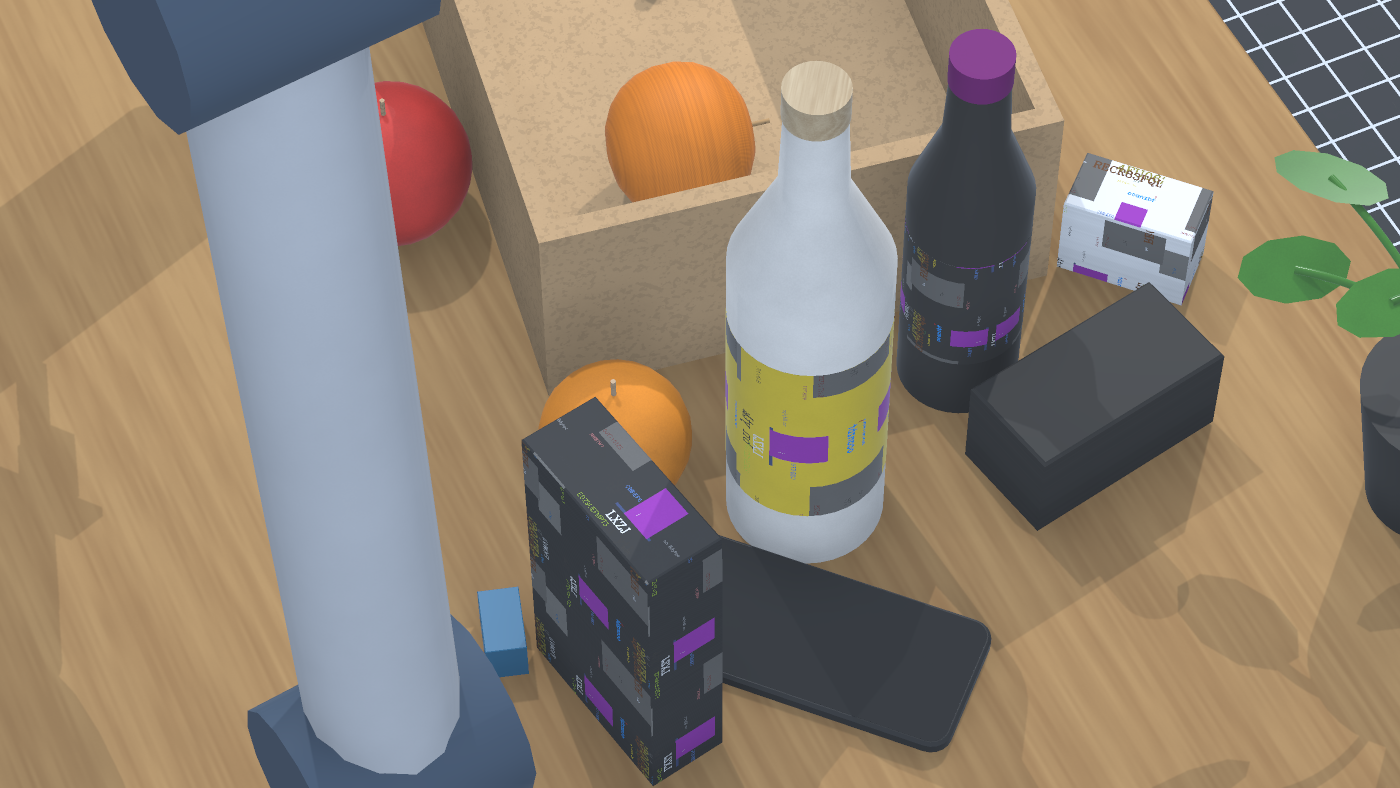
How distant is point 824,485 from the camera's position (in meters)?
1.74

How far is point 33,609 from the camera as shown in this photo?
5.845 feet

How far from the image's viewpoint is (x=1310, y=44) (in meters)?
2.81

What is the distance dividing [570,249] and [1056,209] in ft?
0.95

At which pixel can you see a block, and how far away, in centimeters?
(1093,405), 178.0 centimeters

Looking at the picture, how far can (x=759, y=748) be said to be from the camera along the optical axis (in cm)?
173.4

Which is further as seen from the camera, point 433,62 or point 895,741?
point 433,62

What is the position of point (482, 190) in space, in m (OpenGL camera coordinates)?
(-0.111, 0.104, -1.917)

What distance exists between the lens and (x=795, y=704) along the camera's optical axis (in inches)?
68.62

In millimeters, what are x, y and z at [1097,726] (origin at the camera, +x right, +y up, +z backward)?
(184, -154, -1740)

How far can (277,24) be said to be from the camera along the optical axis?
3.998 feet

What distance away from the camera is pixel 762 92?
1.97m

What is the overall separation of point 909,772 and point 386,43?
517 millimetres

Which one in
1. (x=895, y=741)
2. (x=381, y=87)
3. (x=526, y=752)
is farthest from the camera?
(x=381, y=87)

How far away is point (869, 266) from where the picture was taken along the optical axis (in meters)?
1.64

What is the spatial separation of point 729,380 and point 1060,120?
0.22 m

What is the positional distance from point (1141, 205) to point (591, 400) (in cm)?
35.4

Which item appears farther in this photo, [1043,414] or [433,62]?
[433,62]
